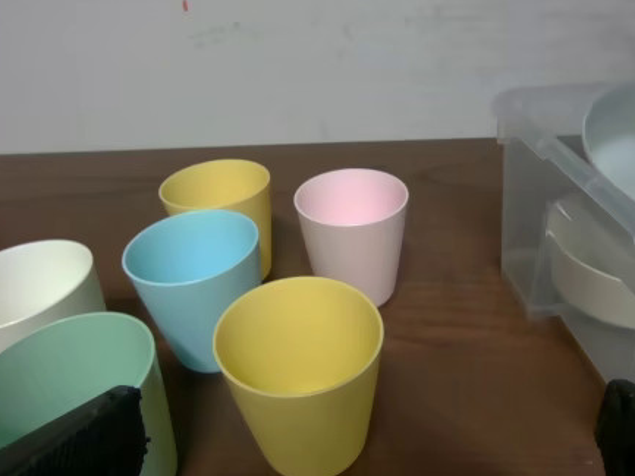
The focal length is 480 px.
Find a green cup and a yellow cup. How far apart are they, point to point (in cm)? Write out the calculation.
Green cup: at (88, 355), depth ≈ 23.3 cm
Yellow cup: at (301, 328), depth ≈ 25.2 cm
Offset across the image ≈ 10.3 cm
Depth offset = 25.2 − 23.3 = 1.9 cm
Distance = √(offset across the image² + depth offset²) = √(10.3² + 1.9²) = 10.5 cm
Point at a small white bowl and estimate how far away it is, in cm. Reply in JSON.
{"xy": [594, 290], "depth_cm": 26.3}
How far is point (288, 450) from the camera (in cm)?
21.8
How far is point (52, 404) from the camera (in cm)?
22.8
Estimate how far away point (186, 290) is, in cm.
25.5
